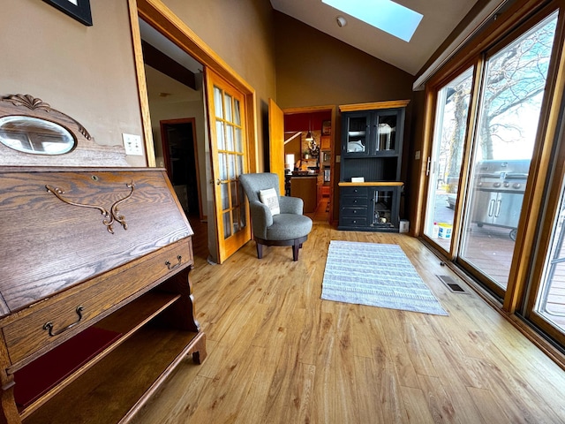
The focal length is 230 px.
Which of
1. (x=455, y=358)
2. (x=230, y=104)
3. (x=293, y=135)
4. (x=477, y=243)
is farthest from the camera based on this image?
(x=293, y=135)

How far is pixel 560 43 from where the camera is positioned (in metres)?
1.24

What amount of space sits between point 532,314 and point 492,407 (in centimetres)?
81

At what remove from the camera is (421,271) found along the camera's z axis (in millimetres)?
2170

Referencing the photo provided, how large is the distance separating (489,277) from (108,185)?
260 cm

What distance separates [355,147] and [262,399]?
10.8 ft

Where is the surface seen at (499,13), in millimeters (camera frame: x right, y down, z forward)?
(1530, -1399, 1625)

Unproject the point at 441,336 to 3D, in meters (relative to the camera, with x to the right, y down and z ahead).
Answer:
(0.94, 0.73, 1.35)

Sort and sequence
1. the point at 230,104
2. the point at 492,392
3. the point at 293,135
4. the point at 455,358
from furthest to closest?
1. the point at 293,135
2. the point at 230,104
3. the point at 455,358
4. the point at 492,392

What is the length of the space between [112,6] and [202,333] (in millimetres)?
1660

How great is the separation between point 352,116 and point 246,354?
330 centimetres

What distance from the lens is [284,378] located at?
1.11m

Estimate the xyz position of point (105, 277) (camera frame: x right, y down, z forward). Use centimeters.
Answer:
(-55, 21, 72)

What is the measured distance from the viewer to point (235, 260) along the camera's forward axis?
101 inches

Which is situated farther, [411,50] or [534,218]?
[411,50]

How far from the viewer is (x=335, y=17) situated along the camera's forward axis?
3027 mm

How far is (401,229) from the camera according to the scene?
3471mm

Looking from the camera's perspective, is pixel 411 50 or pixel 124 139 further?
pixel 411 50

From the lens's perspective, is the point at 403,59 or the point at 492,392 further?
the point at 403,59

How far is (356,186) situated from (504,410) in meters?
2.78

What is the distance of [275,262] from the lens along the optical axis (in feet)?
8.11

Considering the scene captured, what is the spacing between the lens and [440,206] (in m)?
2.96

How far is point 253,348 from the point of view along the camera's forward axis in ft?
4.27
